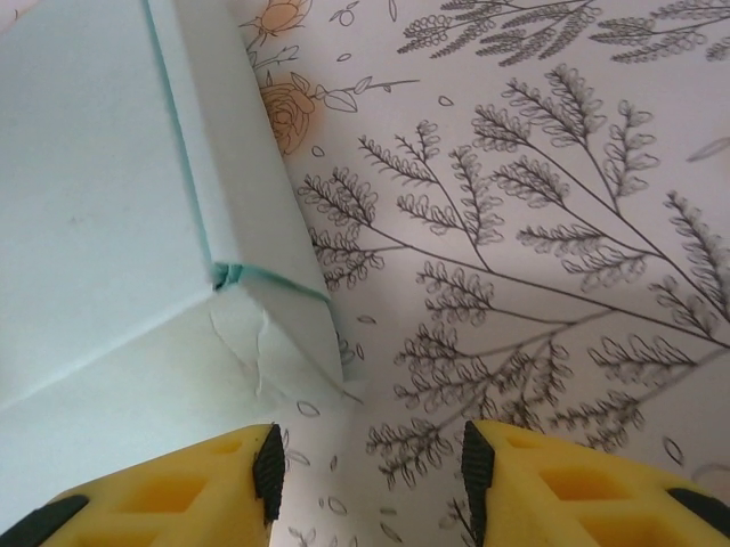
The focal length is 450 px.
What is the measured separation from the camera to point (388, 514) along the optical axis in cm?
10.1

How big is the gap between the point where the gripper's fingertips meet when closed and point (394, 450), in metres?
0.013

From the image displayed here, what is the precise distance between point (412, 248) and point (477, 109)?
0.039 meters

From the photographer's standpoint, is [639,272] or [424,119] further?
[424,119]

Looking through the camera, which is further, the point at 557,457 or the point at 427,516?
the point at 427,516

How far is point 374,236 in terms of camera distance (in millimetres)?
116

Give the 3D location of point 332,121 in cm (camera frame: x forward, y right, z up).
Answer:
(12.8, -1.0, 4.4)

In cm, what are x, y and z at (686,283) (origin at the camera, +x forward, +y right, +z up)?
(8.9, 6.4, -0.2)

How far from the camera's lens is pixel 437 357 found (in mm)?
104

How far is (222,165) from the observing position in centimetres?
9.0

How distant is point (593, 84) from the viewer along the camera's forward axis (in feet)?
0.340

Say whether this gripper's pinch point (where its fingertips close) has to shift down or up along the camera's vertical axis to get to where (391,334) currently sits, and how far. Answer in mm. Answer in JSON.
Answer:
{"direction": "up", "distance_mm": 21}

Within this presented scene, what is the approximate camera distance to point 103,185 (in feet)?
0.317

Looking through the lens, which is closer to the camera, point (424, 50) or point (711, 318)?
point (711, 318)

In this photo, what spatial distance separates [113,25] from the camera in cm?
10.8

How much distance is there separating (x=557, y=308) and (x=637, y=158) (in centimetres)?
3.7

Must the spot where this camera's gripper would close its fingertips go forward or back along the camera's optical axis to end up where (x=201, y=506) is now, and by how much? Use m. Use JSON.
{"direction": "back", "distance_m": 0.033}

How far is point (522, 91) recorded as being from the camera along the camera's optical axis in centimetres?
10.9

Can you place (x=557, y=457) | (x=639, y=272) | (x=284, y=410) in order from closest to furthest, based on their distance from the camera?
(x=557, y=457)
(x=639, y=272)
(x=284, y=410)

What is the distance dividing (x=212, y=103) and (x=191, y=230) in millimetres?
33

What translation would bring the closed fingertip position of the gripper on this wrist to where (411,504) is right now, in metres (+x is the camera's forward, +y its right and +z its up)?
(0.006, 0.008, -0.016)

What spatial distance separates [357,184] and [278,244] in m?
0.033

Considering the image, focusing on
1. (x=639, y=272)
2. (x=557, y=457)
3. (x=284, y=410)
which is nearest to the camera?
(x=557, y=457)

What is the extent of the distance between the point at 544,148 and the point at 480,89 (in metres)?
0.024

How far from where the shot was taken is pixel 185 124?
0.297ft

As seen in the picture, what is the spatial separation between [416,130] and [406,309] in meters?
0.048

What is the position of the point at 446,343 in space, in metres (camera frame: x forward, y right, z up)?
(0.104, 0.018, -0.016)
